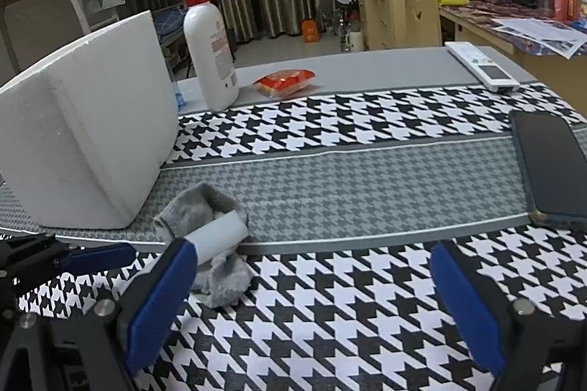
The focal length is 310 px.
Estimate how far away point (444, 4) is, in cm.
86.1
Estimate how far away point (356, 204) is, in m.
0.24
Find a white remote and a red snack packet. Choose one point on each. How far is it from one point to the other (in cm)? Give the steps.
White remote: at (472, 57), depth ≈ 41.0 cm
Red snack packet: at (282, 83), depth ≈ 39.5 cm
Difference across the image ≈ 28.3 cm
Depth difference = 41.0 − 39.5 = 1.5 cm
Straight-line distance = √(difference across the image² + depth difference²) = √(28.3² + 1.5²) = 28.3 cm
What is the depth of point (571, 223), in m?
0.17
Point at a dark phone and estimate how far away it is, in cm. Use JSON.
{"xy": [562, 193], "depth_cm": 18.6}
